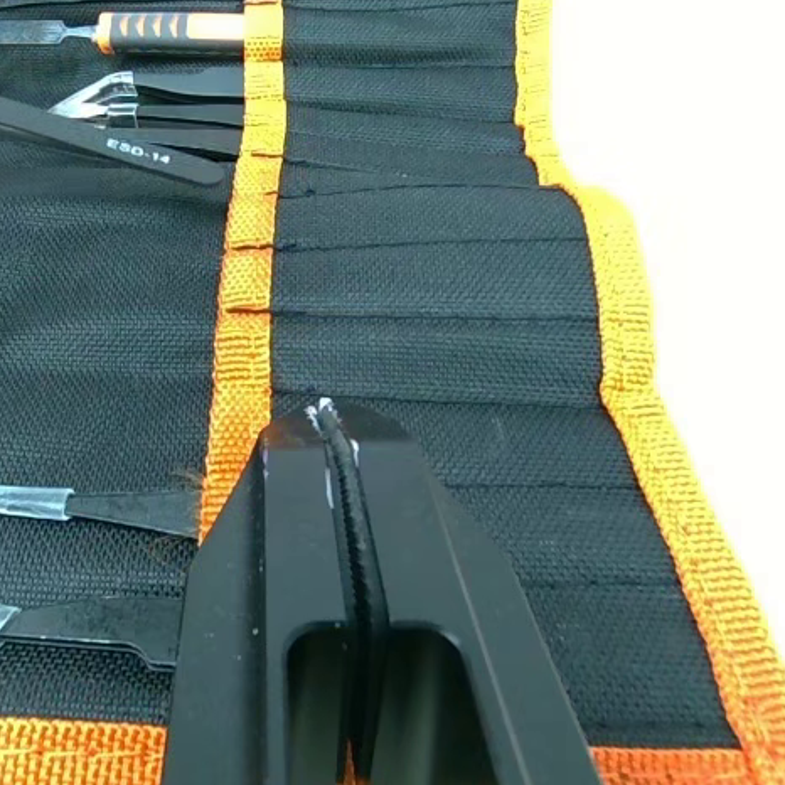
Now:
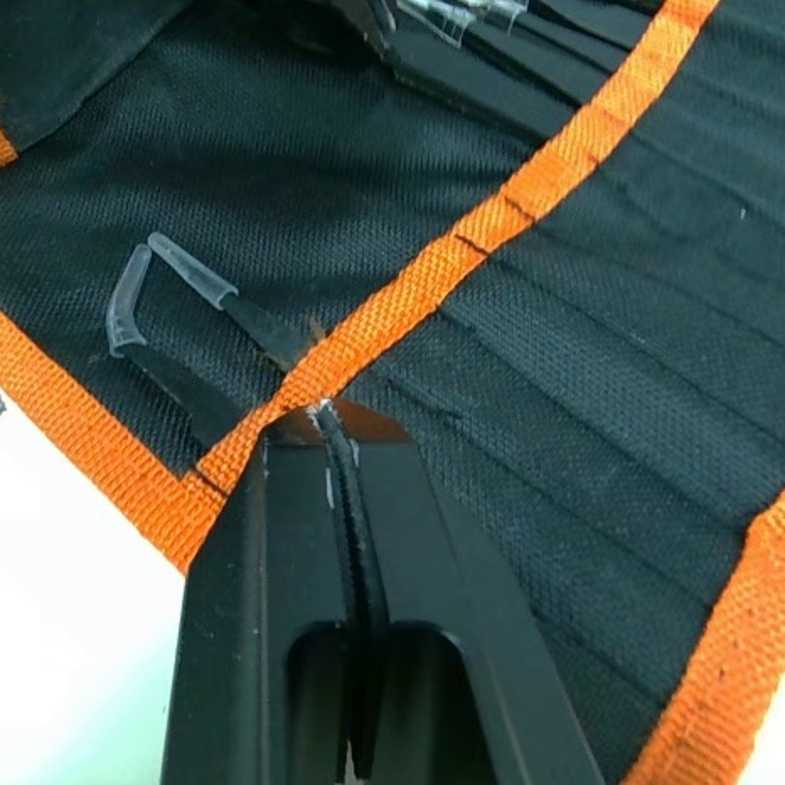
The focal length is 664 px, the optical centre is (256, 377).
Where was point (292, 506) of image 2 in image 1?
on the gripper
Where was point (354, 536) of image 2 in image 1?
on the gripper
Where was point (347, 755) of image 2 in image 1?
on the gripper
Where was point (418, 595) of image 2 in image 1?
on the gripper
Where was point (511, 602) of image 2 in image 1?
on the gripper
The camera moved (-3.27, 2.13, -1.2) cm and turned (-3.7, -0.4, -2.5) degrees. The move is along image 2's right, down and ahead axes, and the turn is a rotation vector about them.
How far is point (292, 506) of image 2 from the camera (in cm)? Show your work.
Same point in image 1: it moves with the camera, so can't triangulate
Depth ≈ 6.7 cm
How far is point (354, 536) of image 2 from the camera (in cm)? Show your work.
Same point in image 1: it moves with the camera, so can't triangulate
Depth ≈ 6.5 cm
